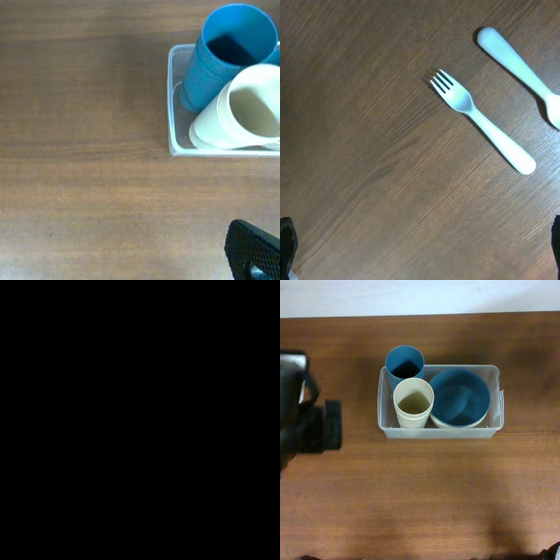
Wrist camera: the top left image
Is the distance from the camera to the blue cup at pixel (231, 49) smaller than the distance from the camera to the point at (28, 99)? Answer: Yes
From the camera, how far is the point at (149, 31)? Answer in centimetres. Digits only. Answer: 58.1
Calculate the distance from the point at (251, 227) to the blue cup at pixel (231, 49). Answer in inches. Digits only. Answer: 15.7
